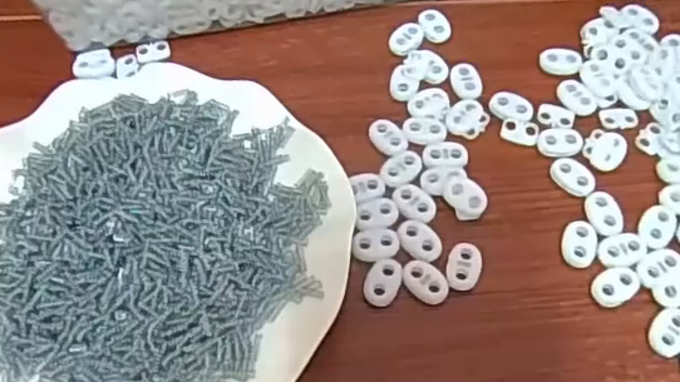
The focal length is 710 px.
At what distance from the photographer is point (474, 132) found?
0.363 m

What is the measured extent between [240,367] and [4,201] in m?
0.141

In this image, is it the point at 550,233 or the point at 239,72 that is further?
the point at 239,72

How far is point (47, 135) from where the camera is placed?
0.347 metres

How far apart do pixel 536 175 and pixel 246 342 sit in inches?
6.42

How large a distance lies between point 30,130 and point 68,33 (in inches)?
2.66

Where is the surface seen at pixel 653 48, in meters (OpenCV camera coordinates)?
(0.169, -0.078, 0.379)

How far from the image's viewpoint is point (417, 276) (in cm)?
32.4

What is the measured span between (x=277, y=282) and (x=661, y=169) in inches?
7.71

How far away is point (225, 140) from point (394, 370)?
133mm

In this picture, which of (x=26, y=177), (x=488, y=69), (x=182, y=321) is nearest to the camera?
(x=182, y=321)

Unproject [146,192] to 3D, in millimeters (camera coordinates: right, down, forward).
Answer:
(-90, 0, 329)

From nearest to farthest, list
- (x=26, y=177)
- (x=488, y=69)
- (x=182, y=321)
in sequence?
(x=182, y=321)
(x=26, y=177)
(x=488, y=69)

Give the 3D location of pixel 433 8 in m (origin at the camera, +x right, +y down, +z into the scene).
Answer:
(0.054, -0.106, 0.404)

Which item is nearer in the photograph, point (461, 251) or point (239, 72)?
point (461, 251)

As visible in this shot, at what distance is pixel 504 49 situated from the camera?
39.1 centimetres

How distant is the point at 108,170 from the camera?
13.15 inches

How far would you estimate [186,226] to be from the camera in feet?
1.054

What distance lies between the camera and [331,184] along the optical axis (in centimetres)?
32.9

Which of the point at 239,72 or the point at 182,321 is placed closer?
the point at 182,321

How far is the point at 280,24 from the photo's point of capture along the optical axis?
40.7 cm

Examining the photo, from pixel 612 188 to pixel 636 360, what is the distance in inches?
3.22

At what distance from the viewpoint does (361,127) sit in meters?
0.365
